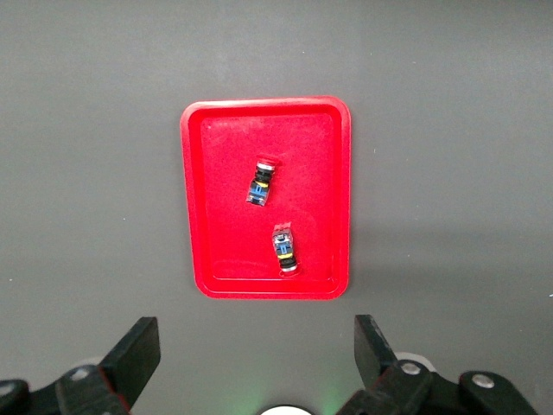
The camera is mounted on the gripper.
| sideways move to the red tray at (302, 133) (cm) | 4.8 right |
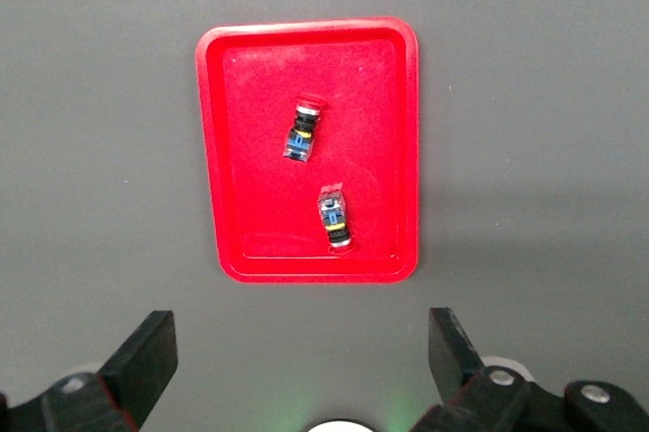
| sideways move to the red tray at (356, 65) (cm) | 4.0 right |
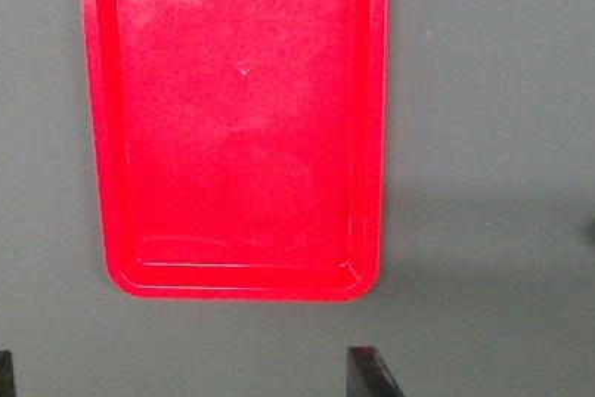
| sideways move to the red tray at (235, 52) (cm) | 2.5 right |
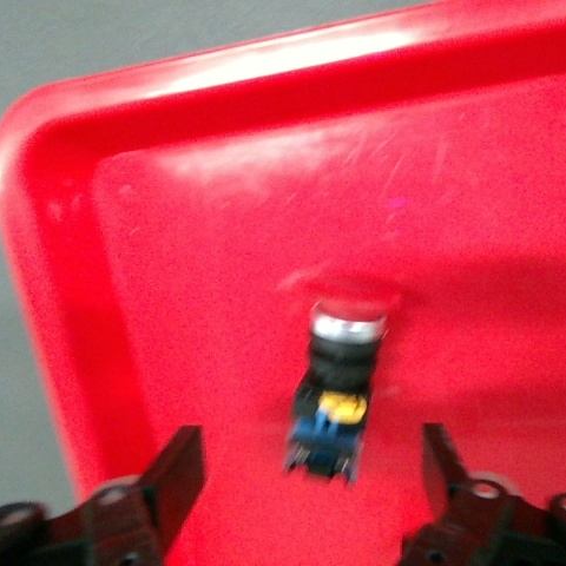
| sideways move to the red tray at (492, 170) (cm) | 6.9 right |
